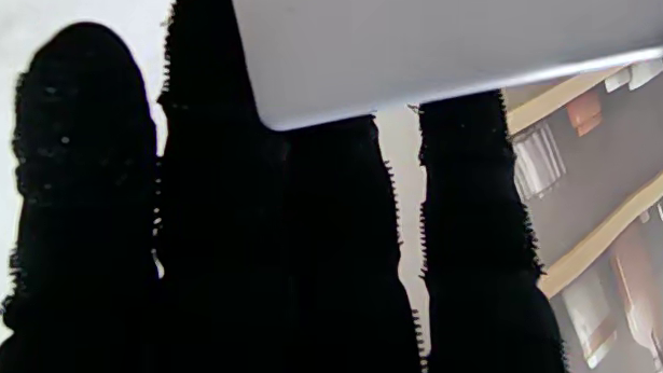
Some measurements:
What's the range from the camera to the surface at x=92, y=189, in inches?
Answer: 3.8 in.
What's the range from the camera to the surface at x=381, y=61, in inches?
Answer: 3.0 in.
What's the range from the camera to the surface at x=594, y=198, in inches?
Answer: 31.1 in.
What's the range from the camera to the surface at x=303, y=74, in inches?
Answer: 3.3 in.
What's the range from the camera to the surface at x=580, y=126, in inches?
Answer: 30.4 in.
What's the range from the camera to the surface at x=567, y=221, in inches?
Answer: 30.1 in.
